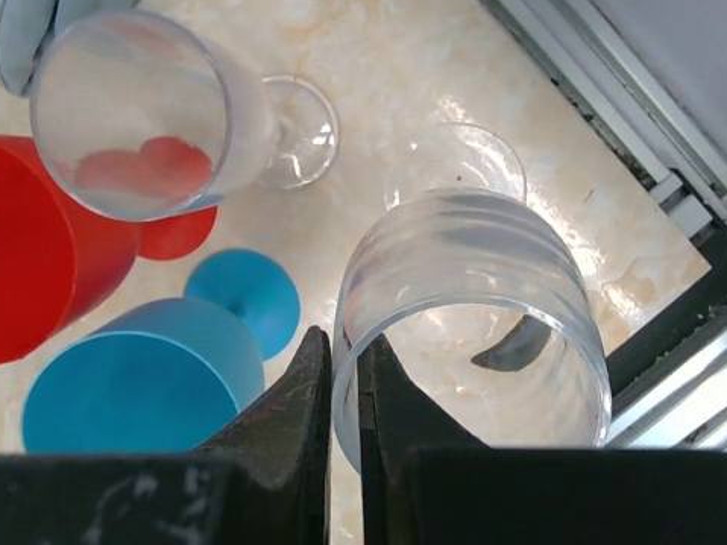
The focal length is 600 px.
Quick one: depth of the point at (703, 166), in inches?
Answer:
approximately 15.1 inches
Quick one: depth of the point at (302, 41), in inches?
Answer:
approximately 13.5 inches
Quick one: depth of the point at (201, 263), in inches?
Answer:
approximately 14.7 inches
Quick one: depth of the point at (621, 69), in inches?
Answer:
approximately 14.8 inches
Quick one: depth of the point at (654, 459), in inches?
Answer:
approximately 1.4 inches
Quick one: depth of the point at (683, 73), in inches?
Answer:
approximately 13.8 inches
